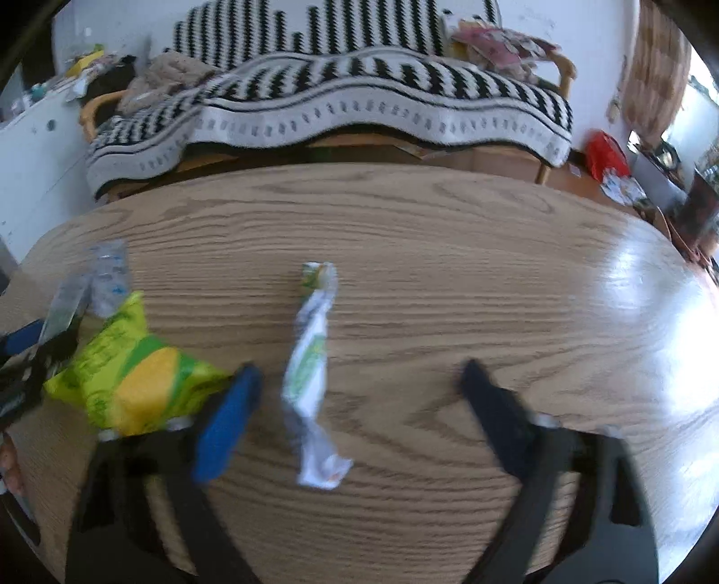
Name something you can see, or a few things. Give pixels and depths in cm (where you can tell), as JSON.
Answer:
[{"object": "yellow-green snack bag", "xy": [130, 382]}, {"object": "crumpled white wrapper", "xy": [312, 360], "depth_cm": 10.5}, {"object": "black-and-white striped blanket", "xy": [359, 90], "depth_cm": 52.5}]

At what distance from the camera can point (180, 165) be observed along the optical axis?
0.596 meters

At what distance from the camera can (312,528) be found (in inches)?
3.11

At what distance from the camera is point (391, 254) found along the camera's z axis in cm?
16.4

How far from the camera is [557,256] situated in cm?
16.5

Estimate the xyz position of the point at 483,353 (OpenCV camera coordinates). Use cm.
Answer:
(6.0, 2.9, 12.5)

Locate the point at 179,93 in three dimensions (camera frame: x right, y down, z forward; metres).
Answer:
(-0.581, -0.644, 0.559)

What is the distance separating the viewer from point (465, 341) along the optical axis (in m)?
0.129

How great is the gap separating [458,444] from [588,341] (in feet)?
0.350

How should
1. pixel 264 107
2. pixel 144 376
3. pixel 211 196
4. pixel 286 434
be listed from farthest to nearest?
pixel 264 107, pixel 211 196, pixel 286 434, pixel 144 376

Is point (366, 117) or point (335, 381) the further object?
point (366, 117)

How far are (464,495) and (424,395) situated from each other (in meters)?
0.050

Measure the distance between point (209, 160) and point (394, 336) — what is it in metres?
0.733

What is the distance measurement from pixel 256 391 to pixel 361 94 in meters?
0.671

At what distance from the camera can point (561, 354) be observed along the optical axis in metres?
0.121

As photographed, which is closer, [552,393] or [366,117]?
[552,393]

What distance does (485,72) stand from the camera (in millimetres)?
543

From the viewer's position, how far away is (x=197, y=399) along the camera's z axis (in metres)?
0.095
